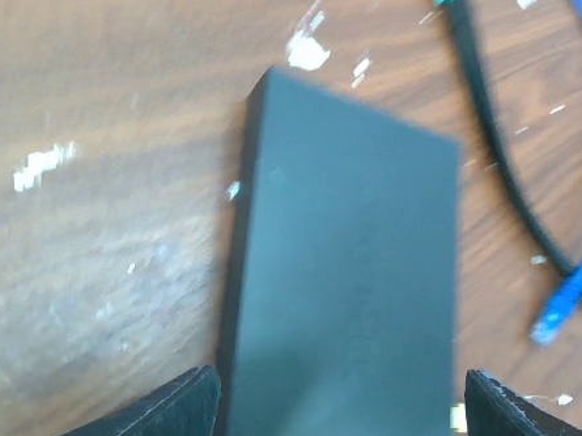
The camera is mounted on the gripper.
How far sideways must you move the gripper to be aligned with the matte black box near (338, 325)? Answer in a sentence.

That's 0.3 cm to the left.

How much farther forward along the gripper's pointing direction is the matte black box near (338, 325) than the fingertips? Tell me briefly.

Approx. 4.2 cm.

